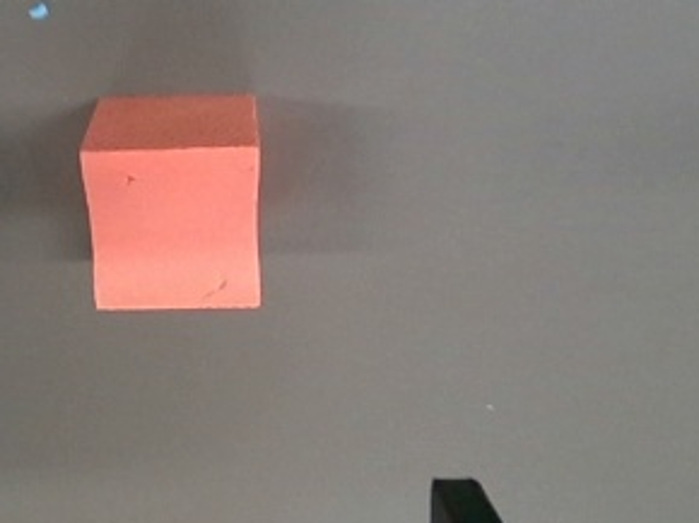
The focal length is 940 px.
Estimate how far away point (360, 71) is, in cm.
37.1
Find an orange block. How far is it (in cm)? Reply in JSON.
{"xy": [172, 203], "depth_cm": 33.1}
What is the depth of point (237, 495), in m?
0.448
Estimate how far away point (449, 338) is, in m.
0.414
